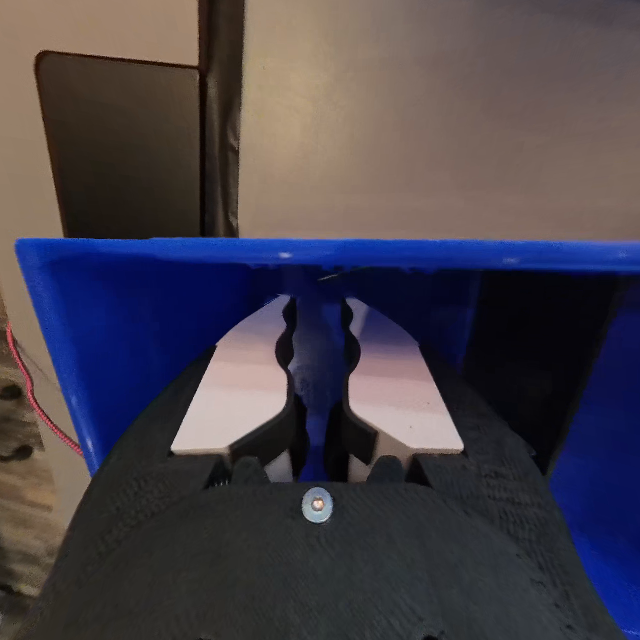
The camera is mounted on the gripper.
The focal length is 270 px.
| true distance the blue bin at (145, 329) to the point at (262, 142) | 11.1 cm. |
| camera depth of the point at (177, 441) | 6.4 cm. |
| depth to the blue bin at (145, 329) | 9.7 cm. |
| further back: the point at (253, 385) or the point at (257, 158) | The point at (257, 158). |
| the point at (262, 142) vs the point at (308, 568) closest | The point at (308, 568). |
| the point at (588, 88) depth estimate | 11.5 cm. |
